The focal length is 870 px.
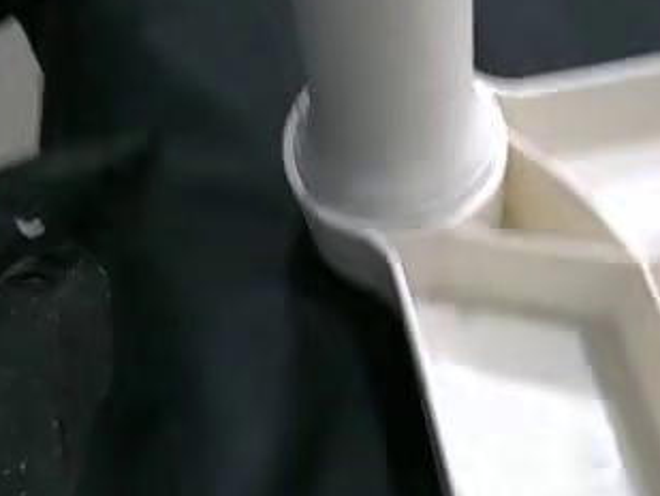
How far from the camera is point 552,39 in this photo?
0.27 meters

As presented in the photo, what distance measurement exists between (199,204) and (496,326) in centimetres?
9.1

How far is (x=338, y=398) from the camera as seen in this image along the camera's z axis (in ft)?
0.71

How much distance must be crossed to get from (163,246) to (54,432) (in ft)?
0.51

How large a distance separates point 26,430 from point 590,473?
143 millimetres

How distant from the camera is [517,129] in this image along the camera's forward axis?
0.733ft

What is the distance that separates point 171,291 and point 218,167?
0.04 m

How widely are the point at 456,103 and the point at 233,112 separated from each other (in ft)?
0.29

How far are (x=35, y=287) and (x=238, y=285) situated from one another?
5.61 inches

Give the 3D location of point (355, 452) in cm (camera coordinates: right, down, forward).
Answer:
(0.6, 4.8, 20.9)

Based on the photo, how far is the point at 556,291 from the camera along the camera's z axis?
0.20 metres

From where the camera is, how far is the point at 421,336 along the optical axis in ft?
0.63

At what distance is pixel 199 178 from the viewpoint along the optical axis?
24.8 centimetres

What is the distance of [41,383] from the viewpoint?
0.268 feet

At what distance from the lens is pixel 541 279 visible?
7.94 inches

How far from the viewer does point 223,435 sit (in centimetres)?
21.2

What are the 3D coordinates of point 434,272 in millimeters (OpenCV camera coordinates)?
(25, 5, 207)

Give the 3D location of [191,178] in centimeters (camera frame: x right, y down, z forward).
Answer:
(-4.0, -2.0, 24.9)
